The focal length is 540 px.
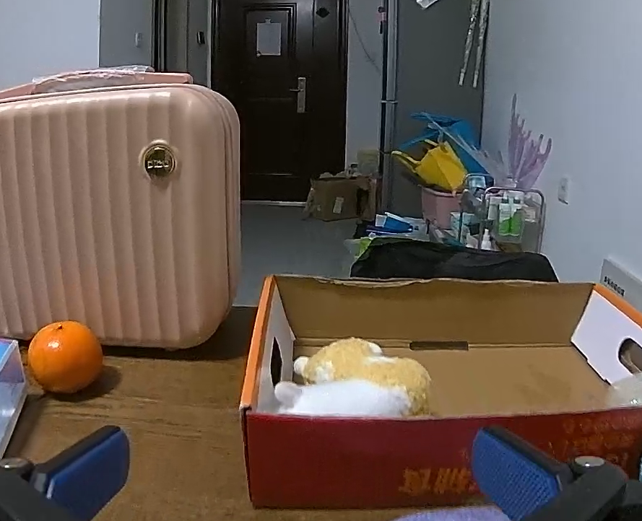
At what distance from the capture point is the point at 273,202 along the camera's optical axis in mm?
4867

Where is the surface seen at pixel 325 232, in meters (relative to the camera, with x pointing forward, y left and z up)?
(3.913, -0.031, 0.201)

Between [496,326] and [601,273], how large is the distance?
1.19 m

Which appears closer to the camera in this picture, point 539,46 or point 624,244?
point 624,244

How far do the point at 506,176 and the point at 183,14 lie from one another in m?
2.73

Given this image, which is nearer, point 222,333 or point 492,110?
point 222,333

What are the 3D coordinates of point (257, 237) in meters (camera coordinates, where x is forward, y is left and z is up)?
(3.773, 0.444, 0.166)

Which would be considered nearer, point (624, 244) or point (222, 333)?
point (222, 333)

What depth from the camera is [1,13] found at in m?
2.30

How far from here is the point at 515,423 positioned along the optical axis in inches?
10.88

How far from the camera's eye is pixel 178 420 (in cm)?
38.1

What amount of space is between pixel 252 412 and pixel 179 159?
226 millimetres

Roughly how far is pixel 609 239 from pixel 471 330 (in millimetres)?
1175

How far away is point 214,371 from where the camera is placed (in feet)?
1.49

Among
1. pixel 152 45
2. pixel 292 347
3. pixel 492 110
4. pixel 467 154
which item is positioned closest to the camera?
pixel 292 347

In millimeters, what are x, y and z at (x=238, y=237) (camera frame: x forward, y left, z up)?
(551, 84, 24)

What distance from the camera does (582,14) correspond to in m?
1.54

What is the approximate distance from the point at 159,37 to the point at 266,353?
11.988 ft

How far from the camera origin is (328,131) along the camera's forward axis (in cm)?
470.5

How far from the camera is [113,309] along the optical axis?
0.45 meters

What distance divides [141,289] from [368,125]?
4.45 m

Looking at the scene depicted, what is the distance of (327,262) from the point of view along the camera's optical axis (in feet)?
10.76

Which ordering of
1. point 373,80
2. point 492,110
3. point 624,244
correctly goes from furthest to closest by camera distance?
point 373,80 > point 492,110 > point 624,244
